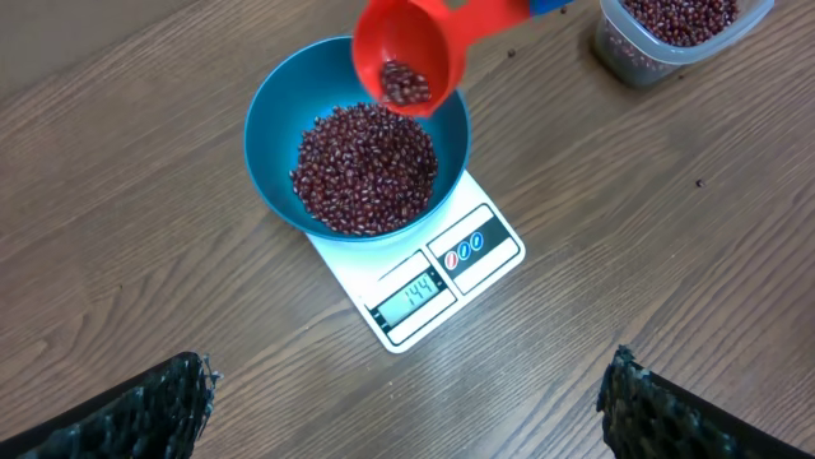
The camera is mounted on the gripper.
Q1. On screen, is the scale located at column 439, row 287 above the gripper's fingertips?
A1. yes

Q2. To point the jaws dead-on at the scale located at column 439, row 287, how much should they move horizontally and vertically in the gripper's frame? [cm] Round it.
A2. right by 3 / down by 13

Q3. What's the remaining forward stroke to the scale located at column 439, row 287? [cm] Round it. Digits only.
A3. 23

